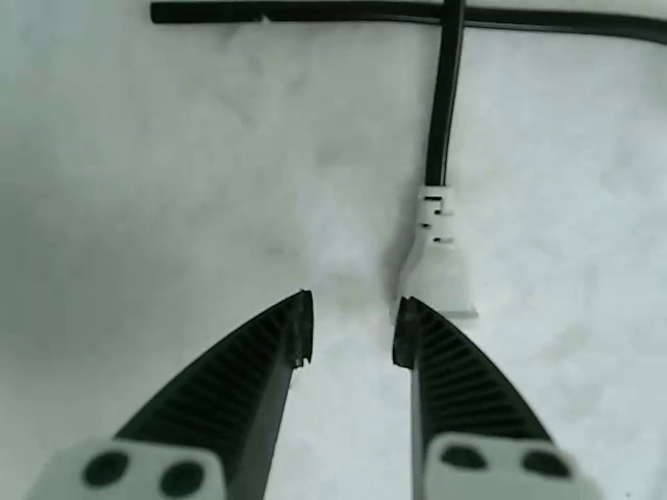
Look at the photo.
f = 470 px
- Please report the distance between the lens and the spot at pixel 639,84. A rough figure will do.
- about 13 centimetres
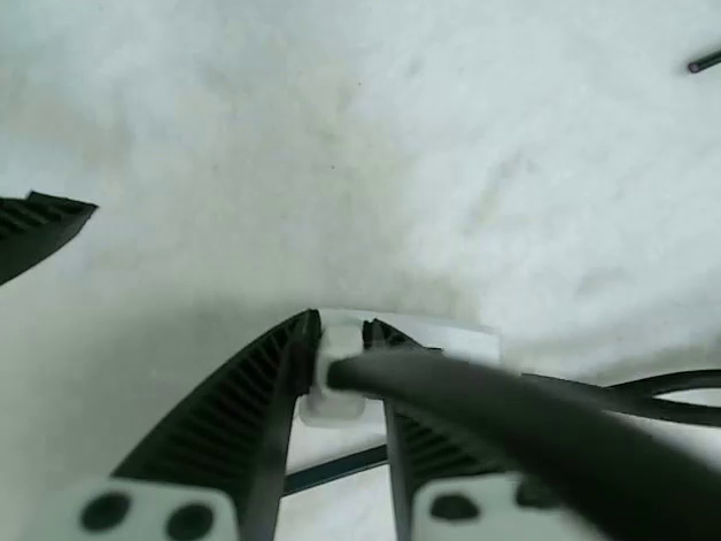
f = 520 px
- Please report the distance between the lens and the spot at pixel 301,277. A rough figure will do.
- about 16 centimetres
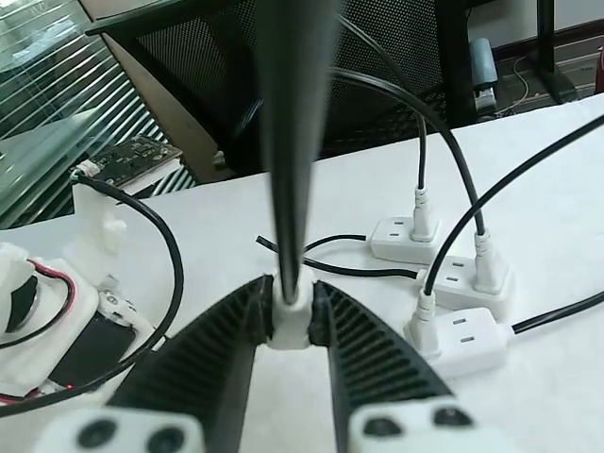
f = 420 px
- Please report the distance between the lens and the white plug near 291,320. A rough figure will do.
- about 12 centimetres
